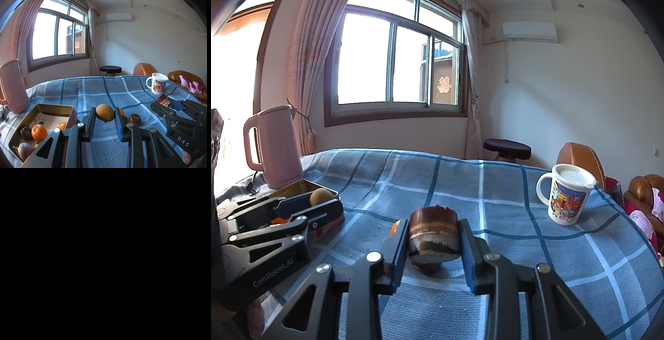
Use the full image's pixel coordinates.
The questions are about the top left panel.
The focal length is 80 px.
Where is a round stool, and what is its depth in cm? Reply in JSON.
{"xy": [110, 70], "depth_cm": 205.3}
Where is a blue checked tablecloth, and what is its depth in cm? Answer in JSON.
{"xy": [103, 90], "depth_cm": 36.7}
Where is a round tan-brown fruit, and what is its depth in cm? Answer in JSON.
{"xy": [105, 112], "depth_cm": 10.4}
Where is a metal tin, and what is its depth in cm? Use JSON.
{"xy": [42, 107], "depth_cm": 20.7}
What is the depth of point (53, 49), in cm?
111.6
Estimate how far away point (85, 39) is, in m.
1.957
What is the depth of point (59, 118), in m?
0.209
